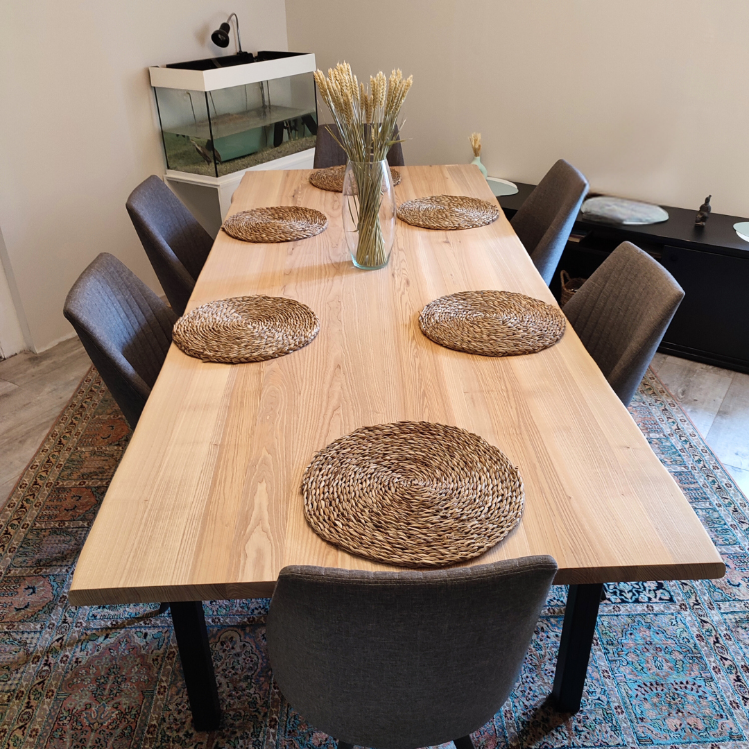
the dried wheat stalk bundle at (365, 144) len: 0.5 metres
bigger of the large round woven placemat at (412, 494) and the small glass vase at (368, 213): the large round woven placemat
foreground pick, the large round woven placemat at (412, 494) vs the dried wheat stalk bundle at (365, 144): the large round woven placemat
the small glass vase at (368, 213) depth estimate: 2.7 metres
